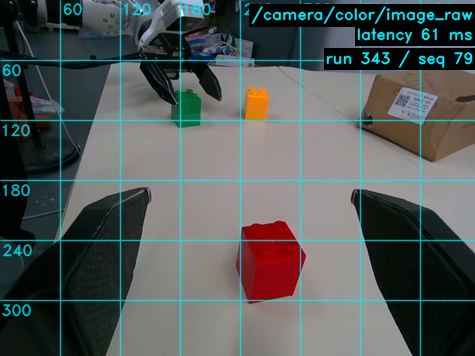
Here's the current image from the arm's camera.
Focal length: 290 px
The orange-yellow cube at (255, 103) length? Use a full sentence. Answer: In the real world, the longest dimension of the orange-yellow cube at (255, 103) is about 0.047 m.
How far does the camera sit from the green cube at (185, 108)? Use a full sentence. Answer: The camera sees the green cube at (185, 108) at a depth of 0.362 m.
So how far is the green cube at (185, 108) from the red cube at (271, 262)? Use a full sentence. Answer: The straight-line distance between the green cube at (185, 108) and the red cube at (271, 262) is 0.254 m.
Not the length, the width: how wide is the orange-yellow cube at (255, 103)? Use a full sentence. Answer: Width-wise, the orange-yellow cube at (255, 103) comes in at 0.033 m.
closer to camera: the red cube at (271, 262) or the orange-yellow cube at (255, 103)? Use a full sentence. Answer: Of the two, the red cube at (271, 262) and the orange-yellow cube at (255, 103), the one nearest the camera is the red cube.
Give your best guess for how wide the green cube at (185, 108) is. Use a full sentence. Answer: The true width of the green cube at (185, 108) is 0.038 m.
